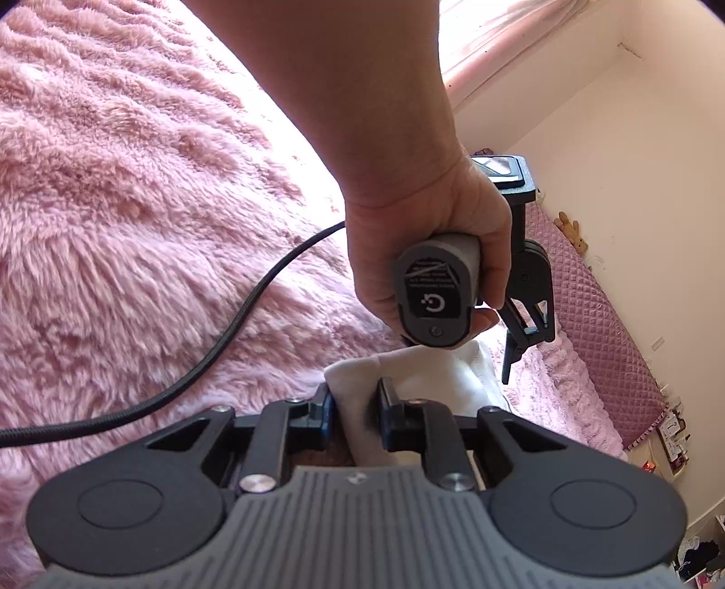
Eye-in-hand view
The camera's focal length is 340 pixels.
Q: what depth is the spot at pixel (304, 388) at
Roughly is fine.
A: 6 in.
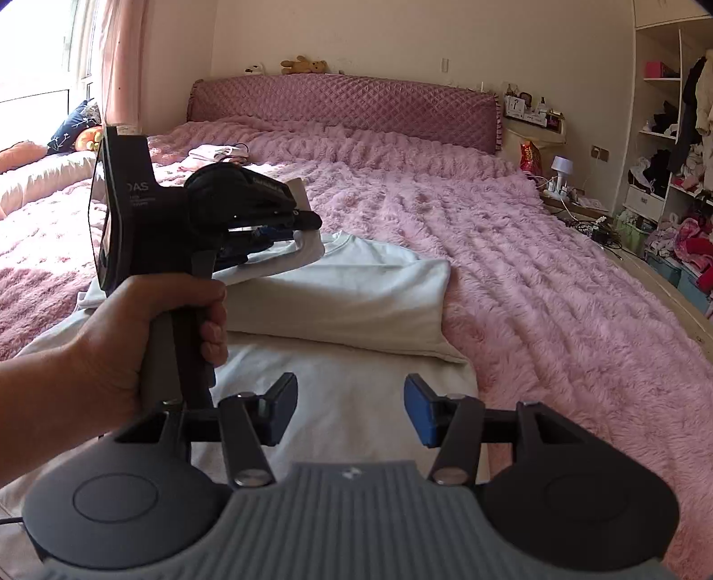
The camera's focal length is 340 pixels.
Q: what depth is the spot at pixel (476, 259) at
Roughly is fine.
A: 22 in.
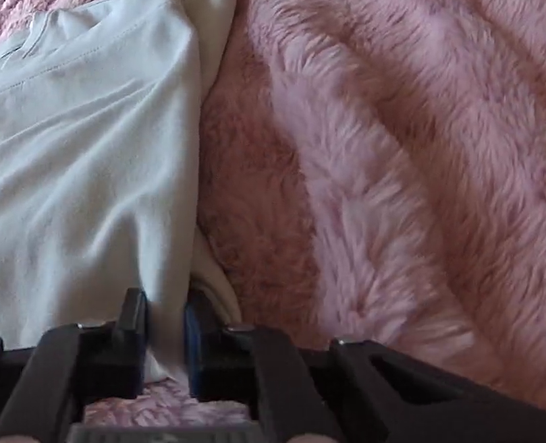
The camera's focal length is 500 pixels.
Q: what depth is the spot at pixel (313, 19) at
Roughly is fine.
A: 10 in.
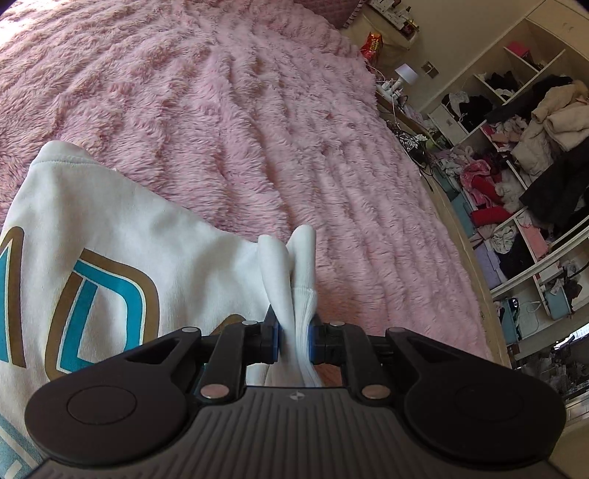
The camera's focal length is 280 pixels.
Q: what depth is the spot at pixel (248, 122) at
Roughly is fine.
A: 13 in.
